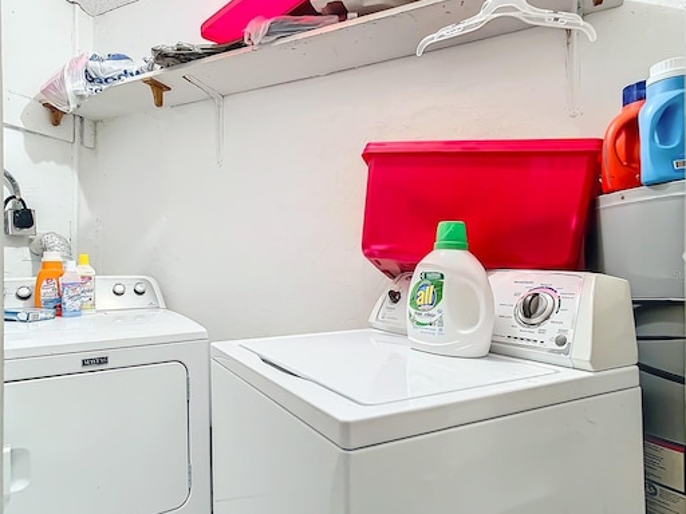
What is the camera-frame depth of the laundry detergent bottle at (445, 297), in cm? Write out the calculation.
Edges: (451, 220), (451, 357)
Physical span across the line of sight ≈ 27.9 cm
Apparent span = 357 − 220 = 137 px
Focal length ≈ 420 px
Depth = focal length × physical span ÷ apparent span = 420 × 27.9 ÷ 137 = 85.5 cm
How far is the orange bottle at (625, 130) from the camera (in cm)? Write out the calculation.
Edges: (625, 86), (619, 191)
Physical span across the line of sight ≈ 23.3 cm
Apparent span = √((625 − 619)² + (191 − 86)²) = 105 px
Depth = focal length × physical span ÷ apparent span = 420 × 23.3 ÷ 105 = 93.2 cm
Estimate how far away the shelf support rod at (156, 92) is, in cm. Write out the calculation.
Edges: (148, 77), (162, 107)
Physical span across the line of sight ≈ 13.7 cm
Apparent span = √((162 − 148)² + (107 − 77)²) = 33 px
Depth = focal length × physical span ÷ apparent span = 420 × 13.7 ÷ 33 = 174.4 cm
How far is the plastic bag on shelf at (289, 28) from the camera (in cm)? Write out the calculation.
Edges: (243, 40), (338, 16)
Physical span across the line of sight ≈ 31.8 cm
Apparent span = √((338 − 243)² + (40 − 16)²) = 98 px
Depth = focal length × physical span ÷ apparent span = 420 × 31.8 ÷ 98 = 136.3 cm
